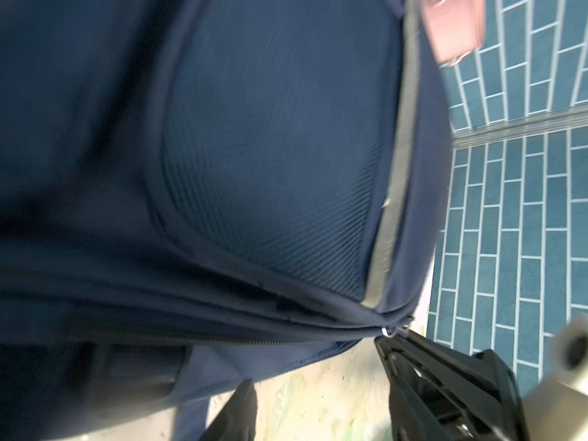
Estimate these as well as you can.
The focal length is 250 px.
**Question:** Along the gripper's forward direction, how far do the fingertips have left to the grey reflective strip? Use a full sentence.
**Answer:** Measured along the approach axis, the fingertips are short of the grey reflective strip by 5 cm.

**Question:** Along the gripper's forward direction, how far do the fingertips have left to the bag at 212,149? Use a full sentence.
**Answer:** Measured along the approach axis, the fingertips are short of the bag at 212,149 by 2 cm.

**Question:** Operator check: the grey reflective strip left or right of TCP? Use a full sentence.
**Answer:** Relative to my fingers, the grey reflective strip is on my right.

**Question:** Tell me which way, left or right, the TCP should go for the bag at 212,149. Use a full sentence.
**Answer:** For alignment with the bag at 212,149, the direction of travel is left.

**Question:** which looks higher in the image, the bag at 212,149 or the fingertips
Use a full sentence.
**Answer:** In the image, the bag at 212,149 appears higher than the fingertips.

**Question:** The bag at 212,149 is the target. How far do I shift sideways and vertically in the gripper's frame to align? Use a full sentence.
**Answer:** To line the gripper up with the bag at 212,149 in its own frame, it should move 3 cm to the left and 8 cm up.

